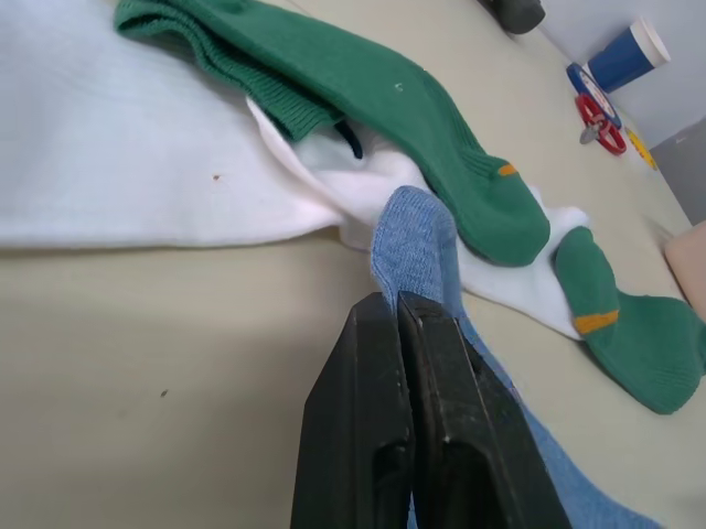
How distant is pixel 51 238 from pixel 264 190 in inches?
2.19

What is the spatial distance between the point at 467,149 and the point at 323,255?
0.365 ft

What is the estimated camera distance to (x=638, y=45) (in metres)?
0.590

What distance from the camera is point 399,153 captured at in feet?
0.532

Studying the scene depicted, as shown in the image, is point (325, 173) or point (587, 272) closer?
point (325, 173)

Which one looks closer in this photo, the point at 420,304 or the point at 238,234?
the point at 420,304

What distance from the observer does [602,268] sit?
0.761 feet

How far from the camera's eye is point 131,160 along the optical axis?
10.5cm

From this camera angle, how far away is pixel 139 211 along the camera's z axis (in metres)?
0.103

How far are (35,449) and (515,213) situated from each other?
200 millimetres

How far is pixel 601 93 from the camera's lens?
2.034 ft

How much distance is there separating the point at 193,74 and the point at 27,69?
43 mm

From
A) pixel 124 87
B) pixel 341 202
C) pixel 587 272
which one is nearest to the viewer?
pixel 124 87

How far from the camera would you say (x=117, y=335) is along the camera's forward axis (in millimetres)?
90

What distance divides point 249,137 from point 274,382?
0.072 m

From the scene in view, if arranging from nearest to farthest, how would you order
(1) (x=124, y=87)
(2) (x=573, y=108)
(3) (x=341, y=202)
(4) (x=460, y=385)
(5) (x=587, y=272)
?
(4) (x=460, y=385) → (1) (x=124, y=87) → (3) (x=341, y=202) → (5) (x=587, y=272) → (2) (x=573, y=108)

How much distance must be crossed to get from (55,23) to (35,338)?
7.9 cm

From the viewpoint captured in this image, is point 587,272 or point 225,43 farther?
point 587,272

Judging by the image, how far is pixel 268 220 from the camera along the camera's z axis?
0.125 meters

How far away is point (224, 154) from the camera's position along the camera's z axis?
0.123m

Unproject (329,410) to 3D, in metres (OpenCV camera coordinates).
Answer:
(-0.003, 0.021, 0.063)

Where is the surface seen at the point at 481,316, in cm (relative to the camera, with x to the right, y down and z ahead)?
(5.2, 2.2, 17.7)

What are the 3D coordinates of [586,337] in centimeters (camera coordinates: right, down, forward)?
(11.5, 3.7, 21.2)
